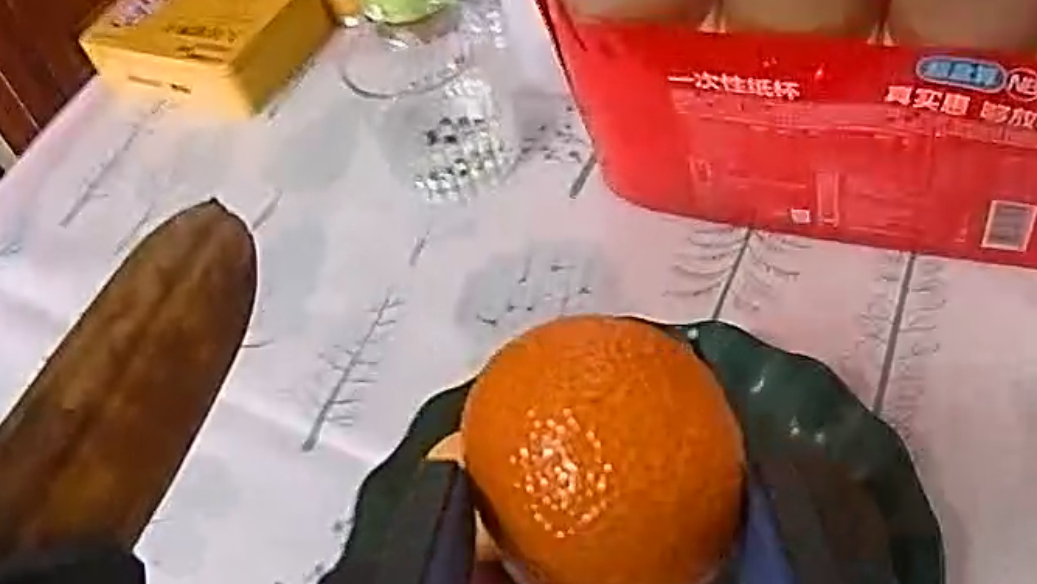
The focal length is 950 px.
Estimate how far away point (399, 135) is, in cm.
51.8
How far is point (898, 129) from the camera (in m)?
0.381
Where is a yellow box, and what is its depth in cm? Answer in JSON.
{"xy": [199, 34], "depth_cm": 60.6}
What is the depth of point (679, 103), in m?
0.406
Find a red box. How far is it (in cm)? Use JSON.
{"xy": [1028, 160], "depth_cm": 36.6}
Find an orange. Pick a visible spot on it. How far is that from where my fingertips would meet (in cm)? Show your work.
Where the fingertips would meet: at (612, 498), depth ≈ 12.9 cm
Orange: at (604, 455), depth ≈ 10.8 cm
Forward = object depth - fingertip depth = 10.8 - 12.9 = -2.1 cm
Right of the fingertips ≈ -0.1 cm
Down from the fingertips ≈ -1.1 cm
Distance = sqrt(forward^2 + right^2 + down^2) = sqrt((-2.1)^2 + (-0.1)^2 + (-1.1)^2) = 2.4 cm
